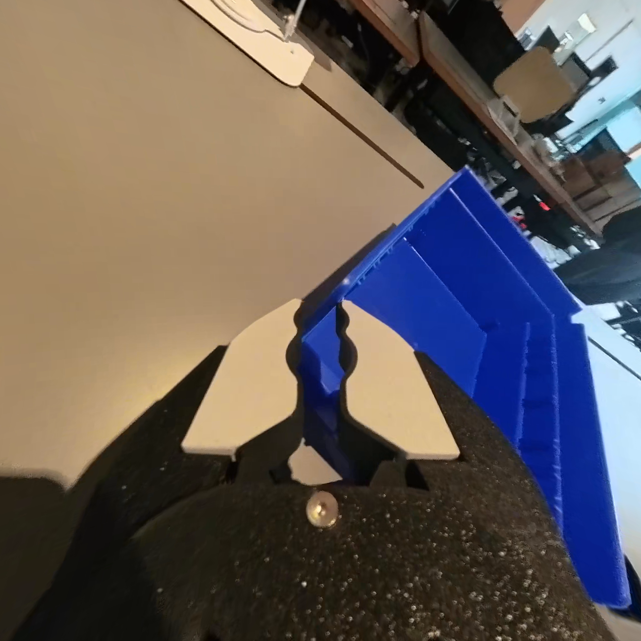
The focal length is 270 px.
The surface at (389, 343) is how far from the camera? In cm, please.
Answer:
9.5 centimetres
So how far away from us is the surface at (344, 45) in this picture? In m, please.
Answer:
2.834 metres
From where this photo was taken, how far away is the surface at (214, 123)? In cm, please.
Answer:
26.1 centimetres
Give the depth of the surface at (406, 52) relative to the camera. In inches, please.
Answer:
48.1 inches
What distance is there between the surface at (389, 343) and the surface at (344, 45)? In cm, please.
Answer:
400.1 centimetres
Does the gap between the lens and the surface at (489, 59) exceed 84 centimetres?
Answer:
Yep
